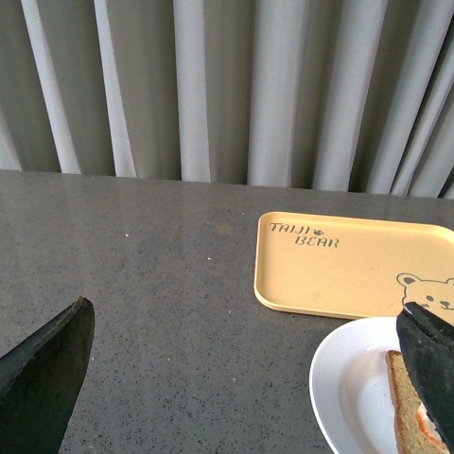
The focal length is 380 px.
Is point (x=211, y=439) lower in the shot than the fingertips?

Yes.

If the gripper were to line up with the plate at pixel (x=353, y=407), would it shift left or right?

I'm going with right.

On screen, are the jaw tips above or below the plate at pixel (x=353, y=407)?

The jaw tips appear above the plate at pixel (x=353, y=407) in the picture.

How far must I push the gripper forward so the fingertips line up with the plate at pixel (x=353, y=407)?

About 13.4 cm.

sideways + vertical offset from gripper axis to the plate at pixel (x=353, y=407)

It's 12.1 cm to the right and 23.4 cm down in the gripper's frame.

